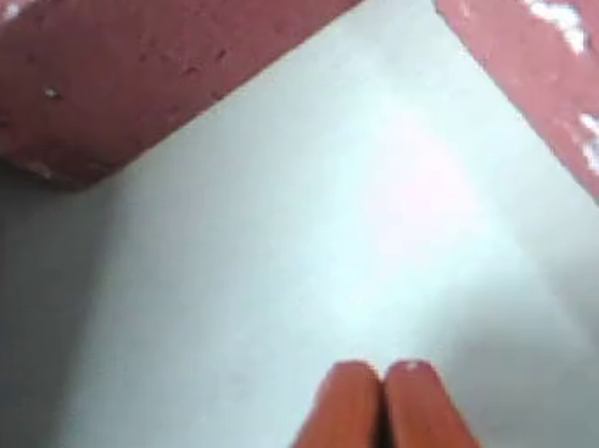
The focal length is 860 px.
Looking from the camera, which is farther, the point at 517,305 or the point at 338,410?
the point at 517,305

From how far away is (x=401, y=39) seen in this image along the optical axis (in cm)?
15.3

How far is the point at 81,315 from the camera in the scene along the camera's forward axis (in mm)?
159

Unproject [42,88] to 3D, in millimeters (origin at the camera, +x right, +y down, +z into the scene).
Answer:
(-38, -20, 133)

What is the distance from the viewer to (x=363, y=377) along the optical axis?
109 millimetres

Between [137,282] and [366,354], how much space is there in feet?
0.143

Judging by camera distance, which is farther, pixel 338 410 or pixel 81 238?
pixel 81 238

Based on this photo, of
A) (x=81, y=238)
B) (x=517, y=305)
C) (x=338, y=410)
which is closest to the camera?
(x=338, y=410)

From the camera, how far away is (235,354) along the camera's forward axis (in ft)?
0.490

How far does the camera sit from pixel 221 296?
15.2 centimetres

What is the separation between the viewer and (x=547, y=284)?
13.7 cm

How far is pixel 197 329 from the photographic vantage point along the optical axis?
0.152m

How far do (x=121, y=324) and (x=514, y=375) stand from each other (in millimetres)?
69

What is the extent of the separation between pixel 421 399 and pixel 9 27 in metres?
0.073

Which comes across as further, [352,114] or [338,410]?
[352,114]

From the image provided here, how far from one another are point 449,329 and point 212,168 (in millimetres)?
52

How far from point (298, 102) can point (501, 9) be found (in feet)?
0.187

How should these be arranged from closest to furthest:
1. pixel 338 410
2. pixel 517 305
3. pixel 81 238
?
pixel 338 410, pixel 517 305, pixel 81 238

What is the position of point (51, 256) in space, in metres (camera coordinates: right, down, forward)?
(-0.045, 0.006, 0.163)

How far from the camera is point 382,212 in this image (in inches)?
5.81

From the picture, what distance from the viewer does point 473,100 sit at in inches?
5.79

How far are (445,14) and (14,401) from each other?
0.101 m

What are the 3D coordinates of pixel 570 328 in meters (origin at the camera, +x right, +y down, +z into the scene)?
(0.043, 0.017, 0.134)
